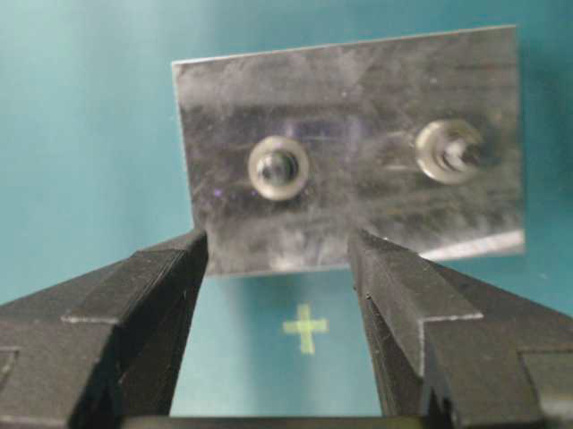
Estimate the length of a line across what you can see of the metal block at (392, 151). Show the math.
True span: about 14.9 cm
Opposite edges: (187, 172), (522, 138)
Apparent span = sqrt((522 - 187)^2 + (172 - 138)^2) = 337 px
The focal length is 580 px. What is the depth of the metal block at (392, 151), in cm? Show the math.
Depth = focal length * true span / apparent span = 580 * 14.9 / 337 = 25.6 cm
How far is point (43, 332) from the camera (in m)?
0.086
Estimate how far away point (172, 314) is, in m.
0.130
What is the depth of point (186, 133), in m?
0.263
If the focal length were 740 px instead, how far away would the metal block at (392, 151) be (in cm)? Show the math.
Depth = focal length * true span / apparent span = 740 * 14.9 / 337 = 32.7 cm
